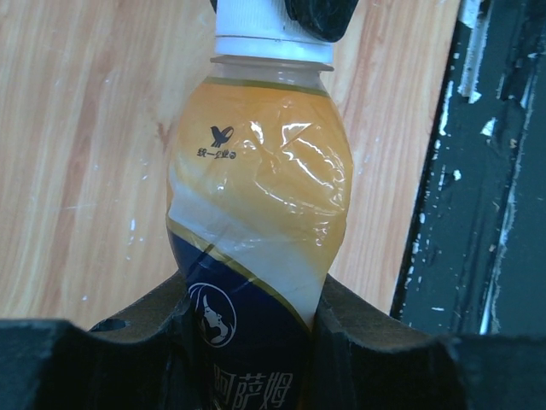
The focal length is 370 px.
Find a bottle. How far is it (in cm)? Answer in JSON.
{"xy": [260, 184], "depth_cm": 7.7}
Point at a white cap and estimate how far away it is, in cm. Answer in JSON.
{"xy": [258, 32], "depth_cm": 8.2}
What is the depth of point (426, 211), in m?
0.285
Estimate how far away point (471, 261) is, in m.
0.283
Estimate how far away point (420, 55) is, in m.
0.285
